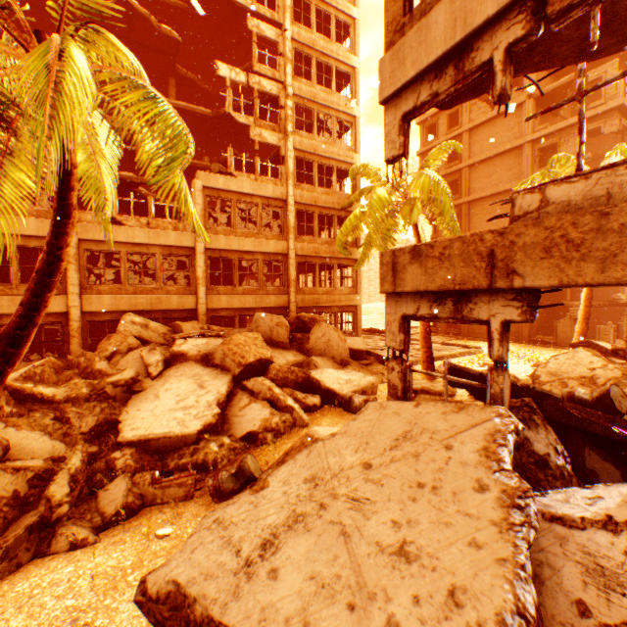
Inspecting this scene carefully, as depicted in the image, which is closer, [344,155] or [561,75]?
[344,155]

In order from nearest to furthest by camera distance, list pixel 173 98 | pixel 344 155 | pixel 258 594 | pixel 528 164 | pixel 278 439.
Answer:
pixel 258 594 → pixel 278 439 → pixel 344 155 → pixel 173 98 → pixel 528 164

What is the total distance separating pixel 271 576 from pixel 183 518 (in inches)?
176

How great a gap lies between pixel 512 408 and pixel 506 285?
1.84 meters

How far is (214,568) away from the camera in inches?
91.5

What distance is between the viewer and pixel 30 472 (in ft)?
18.9

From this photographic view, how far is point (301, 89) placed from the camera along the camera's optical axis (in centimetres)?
1794

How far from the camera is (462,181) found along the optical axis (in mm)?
28141

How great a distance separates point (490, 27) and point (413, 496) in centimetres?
496

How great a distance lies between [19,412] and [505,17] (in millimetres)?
11011

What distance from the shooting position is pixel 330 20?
19.1 metres

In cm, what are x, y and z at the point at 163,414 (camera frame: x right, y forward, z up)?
(-386, 804, -260)

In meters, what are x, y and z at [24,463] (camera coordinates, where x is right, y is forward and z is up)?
(-5.43, 5.88, -2.82)

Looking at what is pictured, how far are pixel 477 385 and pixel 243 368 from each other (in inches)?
288

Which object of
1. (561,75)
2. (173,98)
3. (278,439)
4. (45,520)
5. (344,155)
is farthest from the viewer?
(561,75)

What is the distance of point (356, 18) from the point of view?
19.8 metres

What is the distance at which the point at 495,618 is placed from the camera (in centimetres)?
164

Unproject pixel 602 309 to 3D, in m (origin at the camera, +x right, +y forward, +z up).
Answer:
(25.77, 28.00, 0.39)

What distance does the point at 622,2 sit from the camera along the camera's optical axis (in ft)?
12.0

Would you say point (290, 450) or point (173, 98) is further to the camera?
point (173, 98)

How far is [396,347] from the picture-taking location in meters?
4.98

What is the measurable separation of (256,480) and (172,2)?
2676cm

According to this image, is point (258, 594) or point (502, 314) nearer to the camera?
point (258, 594)
